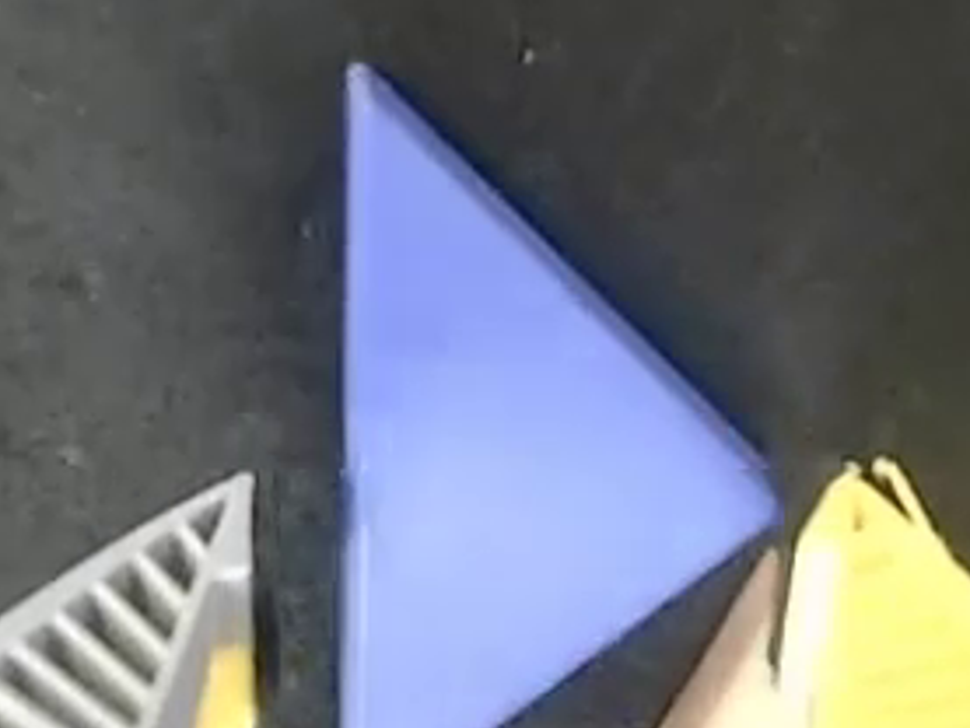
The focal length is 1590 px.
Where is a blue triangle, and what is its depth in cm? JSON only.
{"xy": [544, 484], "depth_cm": 11.5}
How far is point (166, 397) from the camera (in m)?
0.121
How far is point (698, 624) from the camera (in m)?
0.131
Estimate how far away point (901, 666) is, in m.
0.101
